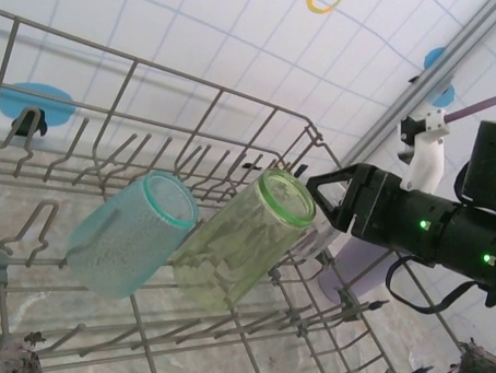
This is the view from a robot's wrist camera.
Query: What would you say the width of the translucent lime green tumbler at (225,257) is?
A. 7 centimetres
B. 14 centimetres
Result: A
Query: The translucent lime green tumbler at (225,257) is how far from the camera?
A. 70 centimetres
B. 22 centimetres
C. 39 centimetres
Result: C
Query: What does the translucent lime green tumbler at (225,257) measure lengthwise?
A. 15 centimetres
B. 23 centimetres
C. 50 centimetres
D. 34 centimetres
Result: A
